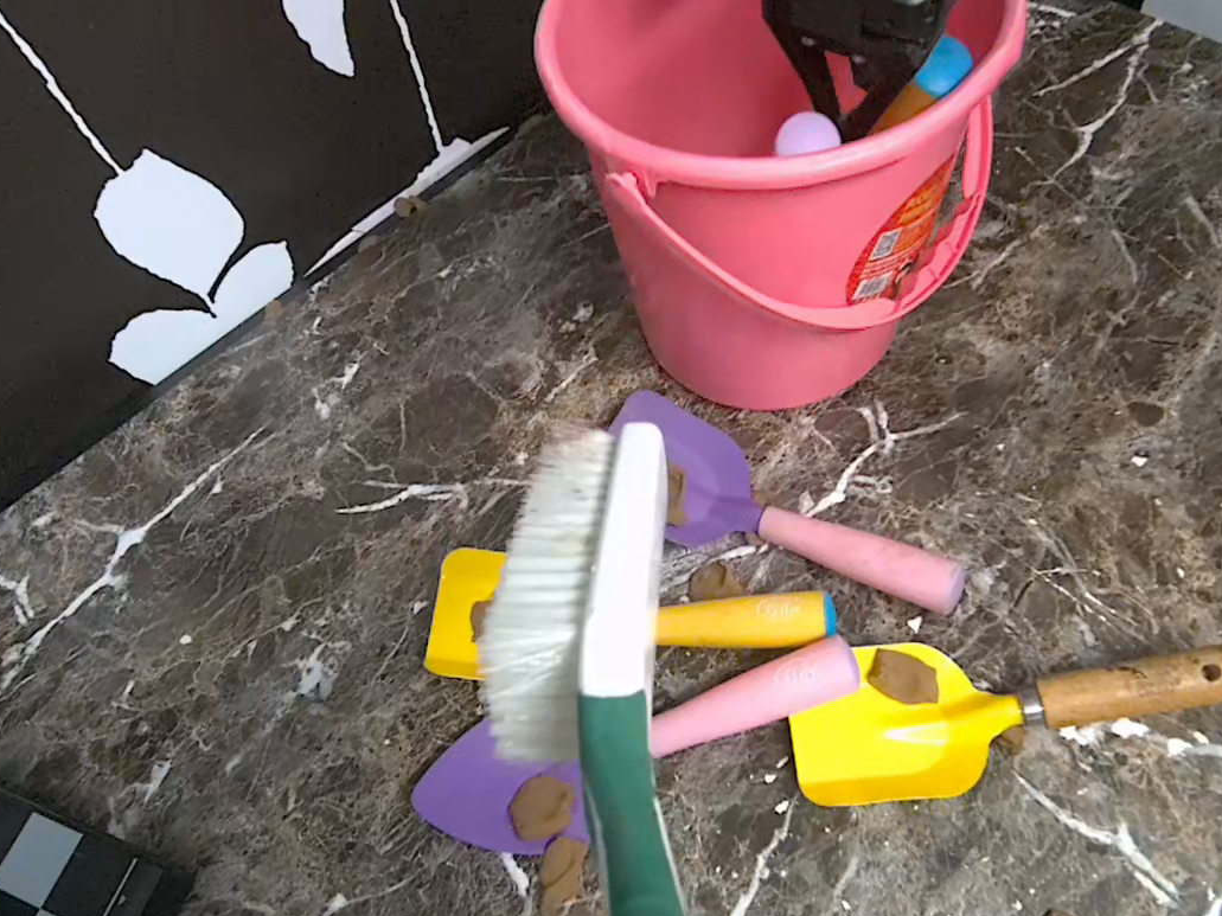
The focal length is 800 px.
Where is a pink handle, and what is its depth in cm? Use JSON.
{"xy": [906, 571], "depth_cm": 37.8}
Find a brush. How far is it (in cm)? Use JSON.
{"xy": [542, 626], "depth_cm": 13.0}
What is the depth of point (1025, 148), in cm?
53.7
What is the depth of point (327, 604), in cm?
44.6
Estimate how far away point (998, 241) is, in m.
0.503
